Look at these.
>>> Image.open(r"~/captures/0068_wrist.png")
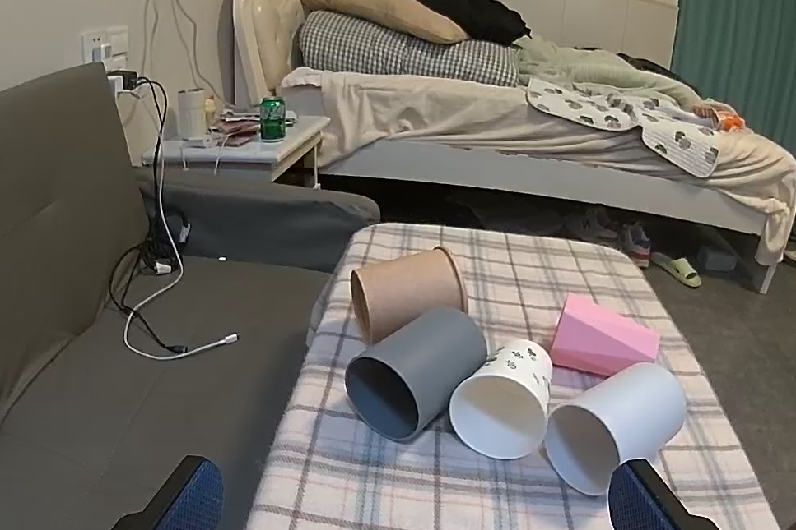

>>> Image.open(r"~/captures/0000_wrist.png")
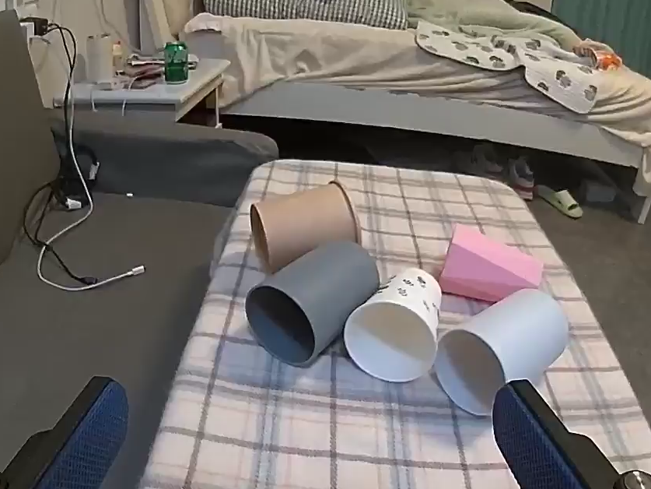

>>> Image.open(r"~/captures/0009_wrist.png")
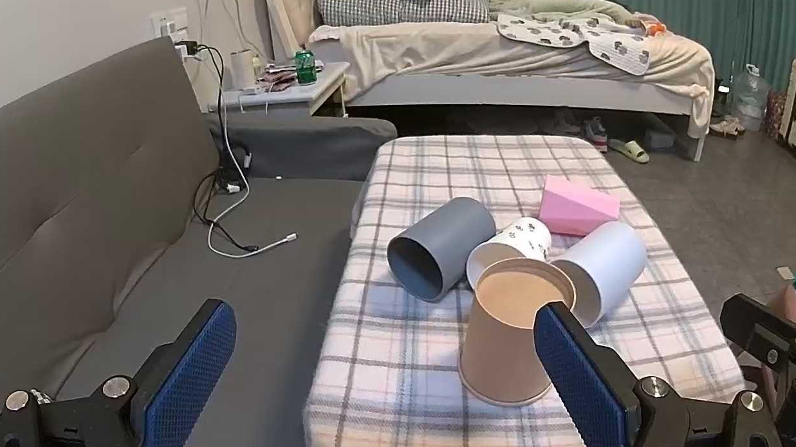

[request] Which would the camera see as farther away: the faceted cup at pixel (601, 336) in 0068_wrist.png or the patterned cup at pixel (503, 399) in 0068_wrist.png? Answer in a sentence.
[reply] The faceted cup is farther.
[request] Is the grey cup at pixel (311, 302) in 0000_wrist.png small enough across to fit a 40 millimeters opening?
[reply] No.
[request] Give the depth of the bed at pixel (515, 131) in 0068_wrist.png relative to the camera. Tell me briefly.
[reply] 1583 millimeters from the camera.
